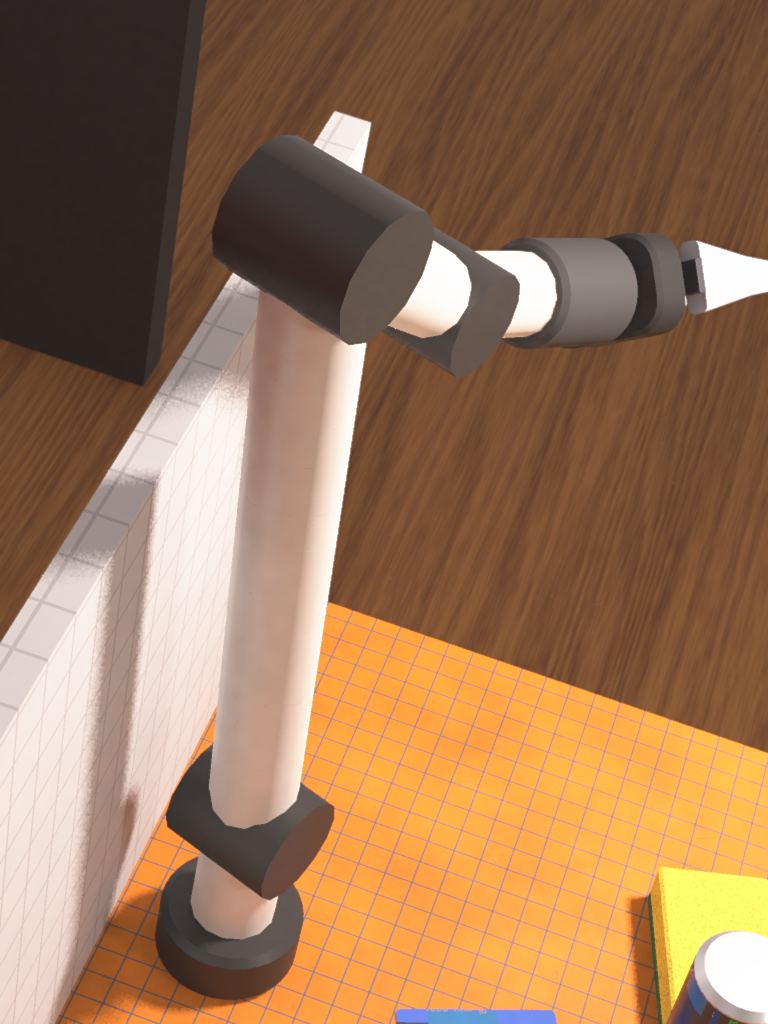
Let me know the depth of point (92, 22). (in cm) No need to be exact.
232 centimeters
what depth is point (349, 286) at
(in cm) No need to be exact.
83 centimeters
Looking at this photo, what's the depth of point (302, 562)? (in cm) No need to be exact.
97 centimeters
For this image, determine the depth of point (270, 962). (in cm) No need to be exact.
117 centimeters
